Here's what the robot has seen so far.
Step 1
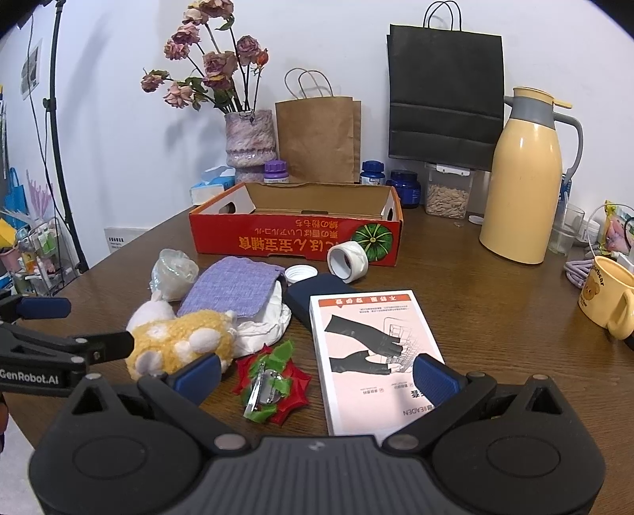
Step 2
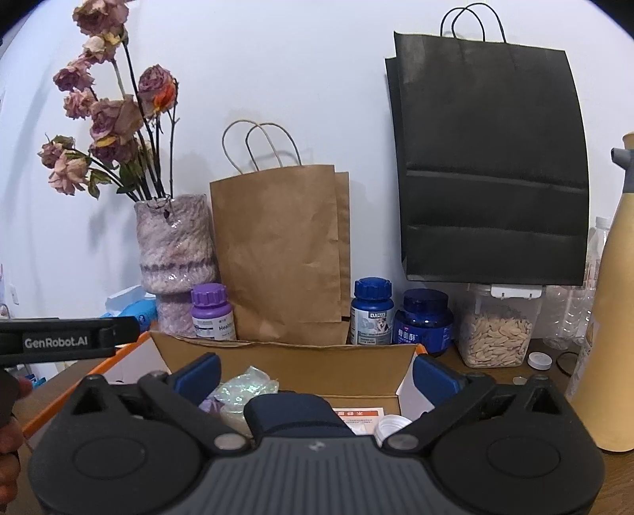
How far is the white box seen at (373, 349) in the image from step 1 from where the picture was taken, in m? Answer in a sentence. That's 0.216 m.
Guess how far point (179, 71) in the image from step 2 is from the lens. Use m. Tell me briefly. 0.417 m, roughly.
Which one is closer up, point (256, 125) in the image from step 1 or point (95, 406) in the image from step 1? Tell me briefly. Closer: point (95, 406) in the image from step 1
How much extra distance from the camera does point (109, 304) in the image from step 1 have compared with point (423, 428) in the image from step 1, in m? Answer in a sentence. It's 0.283 m farther away.
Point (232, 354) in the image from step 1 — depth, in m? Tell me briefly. Maybe 0.237 m.
